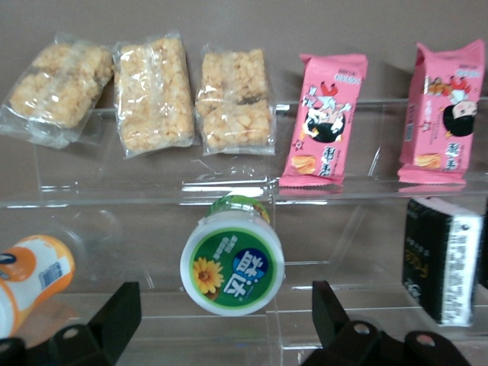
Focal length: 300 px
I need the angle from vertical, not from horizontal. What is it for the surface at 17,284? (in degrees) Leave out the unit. 8
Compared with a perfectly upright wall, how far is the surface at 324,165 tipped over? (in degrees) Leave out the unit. 81
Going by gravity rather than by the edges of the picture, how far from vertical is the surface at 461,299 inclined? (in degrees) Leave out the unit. 85
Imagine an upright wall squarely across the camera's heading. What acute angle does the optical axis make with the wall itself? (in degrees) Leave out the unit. 6
